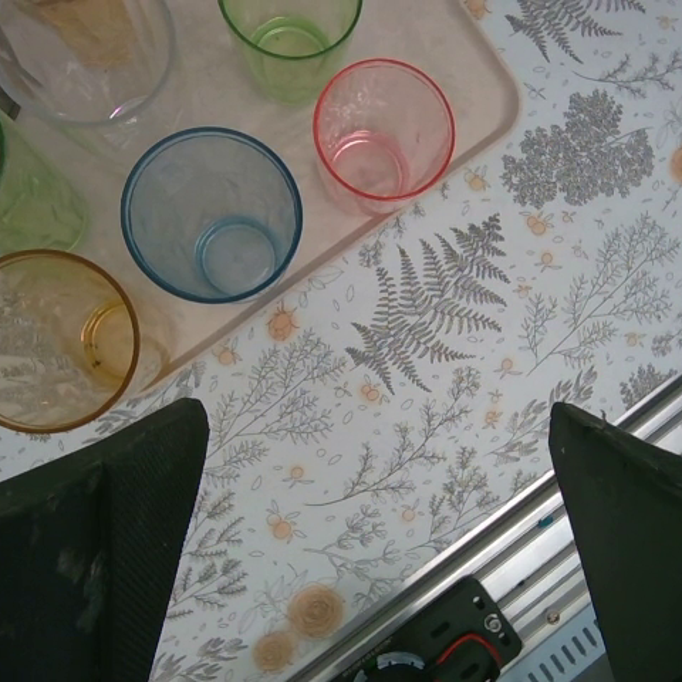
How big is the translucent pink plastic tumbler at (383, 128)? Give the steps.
Physical span ≈ 8.7 cm
Edges: (370, 59), (399, 206)
Span in the image = √((399 - 370)² + (206 - 59)²) = 150 px
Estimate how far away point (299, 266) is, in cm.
40.2
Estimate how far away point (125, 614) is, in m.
0.102
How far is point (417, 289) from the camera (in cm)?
41.9
